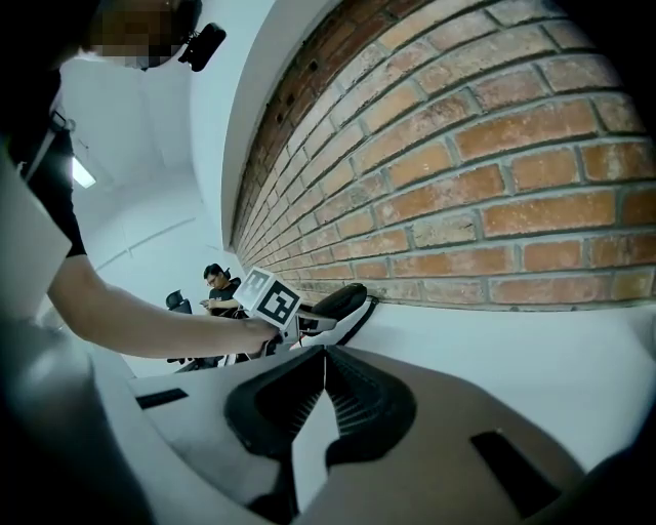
(1) Depth reading at pixel <293, 178>, in cm? A rough figure will do. Format: JSON
Solution: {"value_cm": 45}
(2) please estimate depth for the handset located at <340, 300>
[cm] A rough figure will do. Format: JSON
Solution: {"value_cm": 35}
(3) Is it the case that pixel <383, 180> lies farther from the camera than pixel <397, 268>? Format: JSON
Solution: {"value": false}
(4) Answer this for the image: pixel <315, 249> closer to the camera than pixel <190, 219>? Format: JSON
Solution: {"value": true}
(5) Depth of pixel <288, 166> from the viewer, in cm? A rough figure will do. Format: JSON
Solution: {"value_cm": 44}
(6) Depth to pixel <333, 271>, please. [cm] A rough figure will do. Format: JSON
Solution: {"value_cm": 50}
